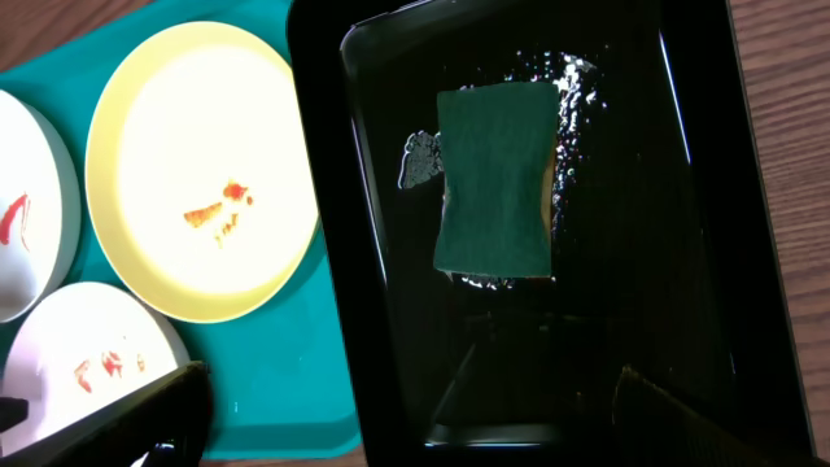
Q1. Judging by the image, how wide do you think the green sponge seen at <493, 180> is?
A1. 5.0 centimeters.

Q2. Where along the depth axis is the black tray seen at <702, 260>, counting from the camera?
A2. 19.7 centimeters.

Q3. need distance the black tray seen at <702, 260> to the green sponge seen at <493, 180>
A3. 10.5 centimeters.

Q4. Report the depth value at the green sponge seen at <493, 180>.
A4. 20.1 centimeters.

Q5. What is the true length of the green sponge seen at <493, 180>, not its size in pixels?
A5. 9.2 centimeters.

